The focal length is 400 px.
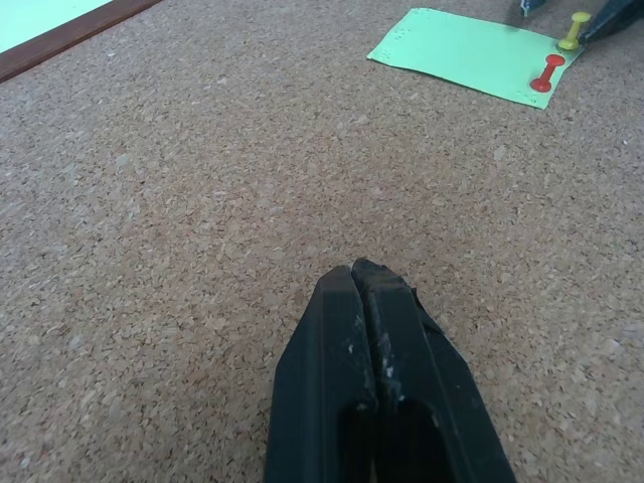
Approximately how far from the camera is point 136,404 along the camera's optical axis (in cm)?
8.9

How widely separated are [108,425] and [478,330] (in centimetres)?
8.9

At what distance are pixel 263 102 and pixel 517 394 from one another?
0.128 metres

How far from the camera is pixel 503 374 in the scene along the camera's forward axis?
3.58 inches

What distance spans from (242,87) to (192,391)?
0.118 m

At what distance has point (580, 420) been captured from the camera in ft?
0.279

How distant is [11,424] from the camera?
3.41 inches

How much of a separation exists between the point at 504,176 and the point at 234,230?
0.286 feet

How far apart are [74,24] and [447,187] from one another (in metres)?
0.195

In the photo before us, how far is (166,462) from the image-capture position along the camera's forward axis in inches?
3.23

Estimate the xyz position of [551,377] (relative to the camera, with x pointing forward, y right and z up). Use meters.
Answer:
(0.090, 0.053, -0.030)

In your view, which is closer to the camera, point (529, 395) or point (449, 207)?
point (529, 395)

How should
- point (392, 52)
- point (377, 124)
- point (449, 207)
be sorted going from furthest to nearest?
point (392, 52) > point (377, 124) > point (449, 207)

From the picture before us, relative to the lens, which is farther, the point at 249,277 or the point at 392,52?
the point at 392,52

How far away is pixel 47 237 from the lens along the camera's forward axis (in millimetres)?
115

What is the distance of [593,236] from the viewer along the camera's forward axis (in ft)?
0.368

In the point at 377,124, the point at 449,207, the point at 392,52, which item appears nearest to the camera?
the point at 449,207

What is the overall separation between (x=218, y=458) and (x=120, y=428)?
24 mm

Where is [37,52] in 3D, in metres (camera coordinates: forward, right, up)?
(0.172, -0.128, 0.088)

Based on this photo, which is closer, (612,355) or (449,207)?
(612,355)

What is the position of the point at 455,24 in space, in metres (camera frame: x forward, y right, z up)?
(0.181, 0.062, 0.105)

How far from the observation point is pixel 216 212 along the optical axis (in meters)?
0.120

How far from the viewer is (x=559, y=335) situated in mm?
96
